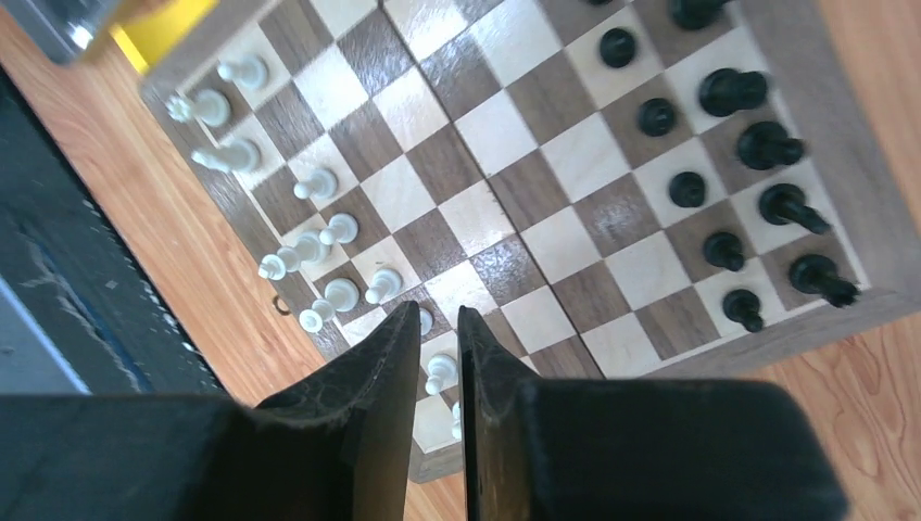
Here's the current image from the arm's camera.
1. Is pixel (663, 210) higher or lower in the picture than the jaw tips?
Pixel (663, 210) is higher in the picture.
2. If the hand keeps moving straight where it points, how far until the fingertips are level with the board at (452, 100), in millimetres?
Around 113 millimetres forward.
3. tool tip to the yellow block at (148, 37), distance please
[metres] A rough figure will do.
0.23 metres.
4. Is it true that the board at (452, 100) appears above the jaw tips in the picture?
Yes.
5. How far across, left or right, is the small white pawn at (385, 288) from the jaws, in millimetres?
32 millimetres to the left, more or less.
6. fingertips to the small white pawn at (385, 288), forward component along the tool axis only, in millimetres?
Close to 65 millimetres.
